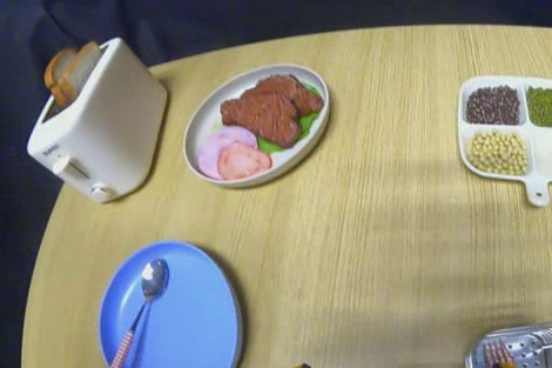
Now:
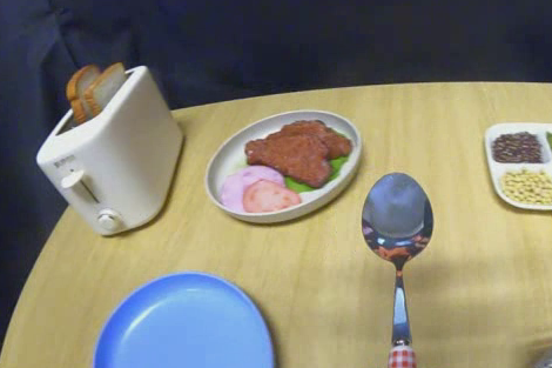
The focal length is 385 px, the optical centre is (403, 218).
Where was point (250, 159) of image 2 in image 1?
[225, 120]
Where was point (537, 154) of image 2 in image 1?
[513, 113]
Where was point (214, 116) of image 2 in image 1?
[197, 71]
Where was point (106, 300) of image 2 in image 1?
[106, 266]
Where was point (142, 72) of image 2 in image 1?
[116, 46]
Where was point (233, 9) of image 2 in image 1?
out of view
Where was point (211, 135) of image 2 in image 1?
[193, 92]
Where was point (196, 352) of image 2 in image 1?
[181, 315]
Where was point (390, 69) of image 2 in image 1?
[376, 10]
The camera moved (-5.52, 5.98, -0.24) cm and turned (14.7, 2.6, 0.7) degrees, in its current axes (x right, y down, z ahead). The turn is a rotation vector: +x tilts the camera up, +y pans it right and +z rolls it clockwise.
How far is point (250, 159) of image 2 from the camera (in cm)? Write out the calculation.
Match in image 1: (225, 120)
Lens distortion: too large to triangulate
Depth: about 44.7 cm
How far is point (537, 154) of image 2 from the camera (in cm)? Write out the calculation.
Match in image 1: (513, 113)
Lens distortion: too large to triangulate
Depth: about 43.1 cm
